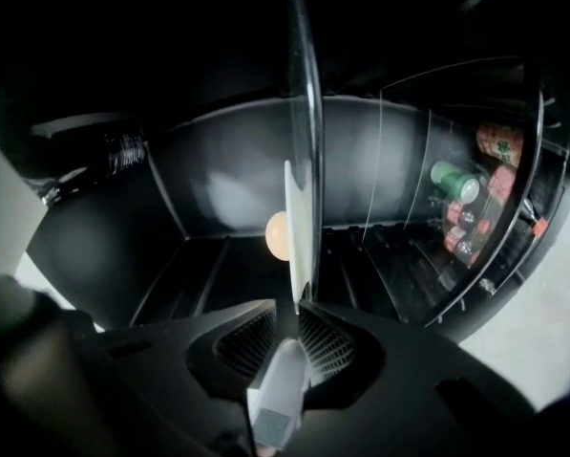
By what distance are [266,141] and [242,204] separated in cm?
14.0

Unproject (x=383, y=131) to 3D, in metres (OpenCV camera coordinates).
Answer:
(0.194, -0.192, 0.225)

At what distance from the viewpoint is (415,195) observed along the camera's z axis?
29.0 cm

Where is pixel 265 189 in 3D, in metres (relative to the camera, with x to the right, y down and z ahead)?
(-0.040, -0.080, 0.296)

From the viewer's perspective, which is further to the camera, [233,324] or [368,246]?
[368,246]

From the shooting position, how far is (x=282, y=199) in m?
0.306

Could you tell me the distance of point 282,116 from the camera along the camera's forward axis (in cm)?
21.8

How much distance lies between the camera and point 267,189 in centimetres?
29.5

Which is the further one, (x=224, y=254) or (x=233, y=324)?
(x=224, y=254)

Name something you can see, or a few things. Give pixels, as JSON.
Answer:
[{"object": "plate", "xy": [299, 228]}, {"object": "fridge door rack", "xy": [472, 199]}, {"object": "glass shelf", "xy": [305, 132]}]

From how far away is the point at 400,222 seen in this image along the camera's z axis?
333 millimetres

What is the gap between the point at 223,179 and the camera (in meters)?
0.284

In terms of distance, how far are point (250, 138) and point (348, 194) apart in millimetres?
231

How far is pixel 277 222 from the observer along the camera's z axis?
0.152 meters

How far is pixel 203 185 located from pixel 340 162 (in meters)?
0.294

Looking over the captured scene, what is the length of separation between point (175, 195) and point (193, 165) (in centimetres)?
9.9

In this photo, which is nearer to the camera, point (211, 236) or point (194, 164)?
point (194, 164)

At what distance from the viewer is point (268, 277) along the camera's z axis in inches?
10.15
